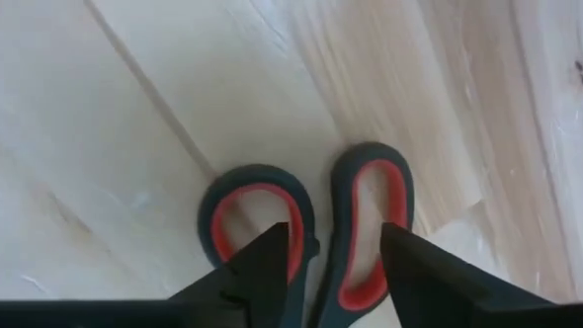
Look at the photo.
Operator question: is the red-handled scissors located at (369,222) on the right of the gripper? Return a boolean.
True
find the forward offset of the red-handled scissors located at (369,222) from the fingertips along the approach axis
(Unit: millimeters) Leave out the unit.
15
